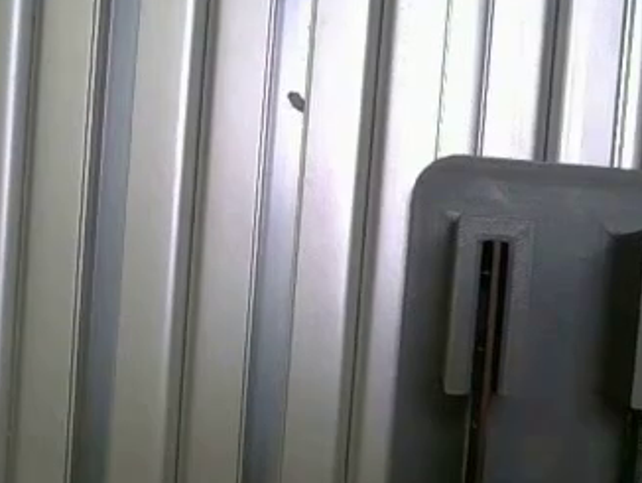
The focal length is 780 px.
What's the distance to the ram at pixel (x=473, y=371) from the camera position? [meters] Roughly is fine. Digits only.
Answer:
0.16
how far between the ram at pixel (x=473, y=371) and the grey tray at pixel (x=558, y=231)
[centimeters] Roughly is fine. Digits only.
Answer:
3
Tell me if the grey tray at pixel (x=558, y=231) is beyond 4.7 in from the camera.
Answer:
yes
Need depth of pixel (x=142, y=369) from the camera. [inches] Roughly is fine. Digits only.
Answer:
7
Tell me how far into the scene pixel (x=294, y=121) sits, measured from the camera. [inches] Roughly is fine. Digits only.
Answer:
7
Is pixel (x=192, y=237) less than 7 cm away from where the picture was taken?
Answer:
no
